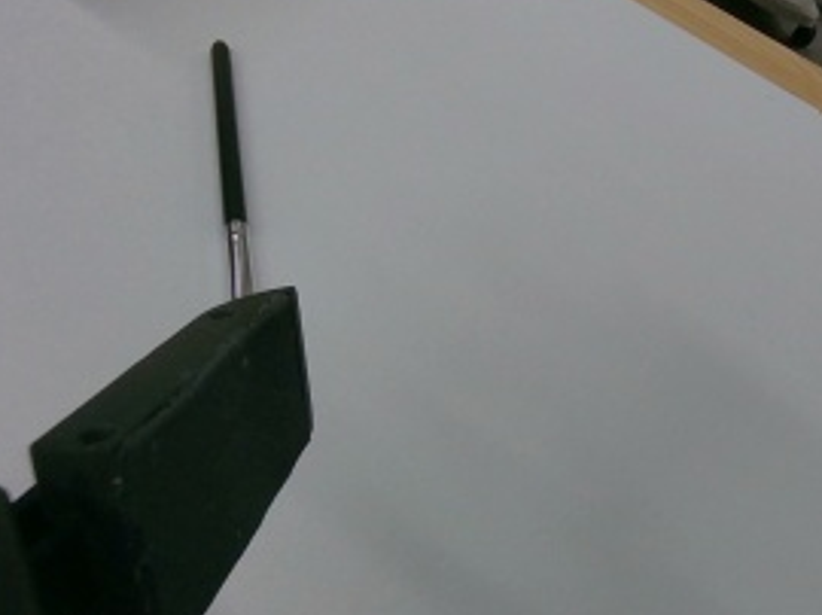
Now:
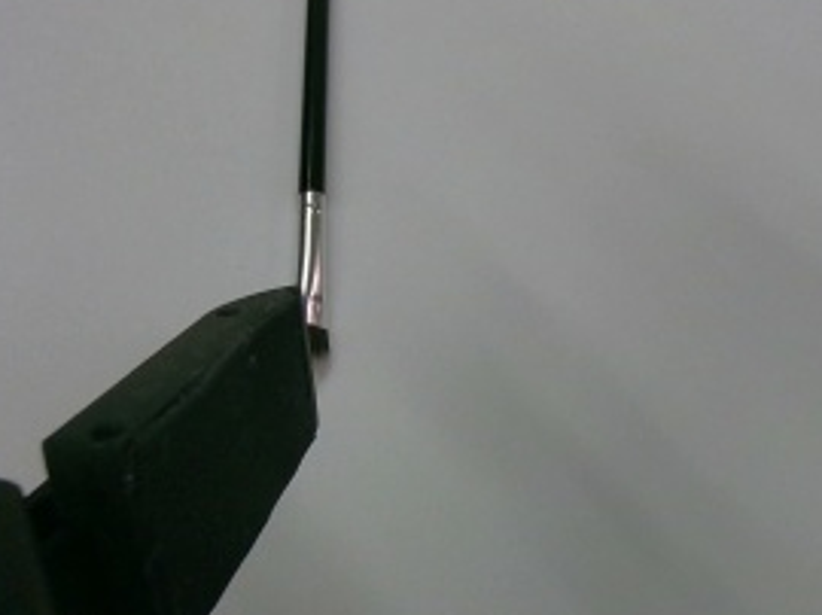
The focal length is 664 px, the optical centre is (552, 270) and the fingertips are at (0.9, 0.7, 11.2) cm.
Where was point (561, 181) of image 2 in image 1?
[454, 203]
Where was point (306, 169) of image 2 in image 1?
[228, 203]
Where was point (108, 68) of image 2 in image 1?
[30, 140]
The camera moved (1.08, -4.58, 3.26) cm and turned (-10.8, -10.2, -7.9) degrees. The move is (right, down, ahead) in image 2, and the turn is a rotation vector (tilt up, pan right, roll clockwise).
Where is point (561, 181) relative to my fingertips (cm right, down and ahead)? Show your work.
Match in image 1: (454, 203)
Lens distortion: small
With the camera's turn undone = (454, 203) rotated by (10.8, 10.2, 7.9) degrees = (591, 69)
Shift in y = 69 - 181 = -112 px
Pixels from centre = 69 - 270 = -201 px
Depth = (focal length * move down - pixels from centre * move ahead) / shift = (664 * (-4.58) - (-201) * 3.26) / (-112) = (-3041.12 - (-655.26)) / (-112) = -2385.86 / (-112) = 21.3 cm
Right of the camera = (x - centre x) * depth / focal length = (561 - 552) * 21.3 / 664 = 0.3 cm
Down from the camera = (y - centre y) * depth / focal length = (181 - 270) * 21.3 / 664 = -2.9 cm
From the fingertips = (right, down, depth) - fingertips = (0.3, -2.9, 21.3) - (0.9, 0.7, 11.2) = (-0.6, -3.6, 10.1) cm
Would the fingertips close on that exact spot? no
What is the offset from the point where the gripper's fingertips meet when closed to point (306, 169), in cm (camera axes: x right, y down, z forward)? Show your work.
Match in image 1: (228, 203)
Lens distortion: small
With the camera's turn undone = (228, 203) rotated by (10.8, 10.2, 7.9) degrees = (374, 46)
Shift in y = 46 - 169 = -123 px
Pixels from centre = 46 - 270 = -224 px
Depth = (focal length * move down - pixels from centre * move ahead) / shift = (664 * (-4.58) - (-224) * 3.26) / (-123) = (-3041.12 - (-730.24)) / (-123) = -2310.88 / (-123) = 18.8 cm
Right of the camera = (x - centre x) * depth / focal length = (306 - 552) * 18.8 / 664 = -7.0 cm
Down from the camera = (y - centre y) * depth / focal length = (169 - 270) * 18.8 / 664 = -2.9 cm
From the fingertips = (right, down, depth) - fingertips = (-7.0, -2.9, 18.8) - (0.9, 0.7, 11.2) = (-7.9, -3.6, 7.6) cm
Would the fingertips close on that exact spot? no
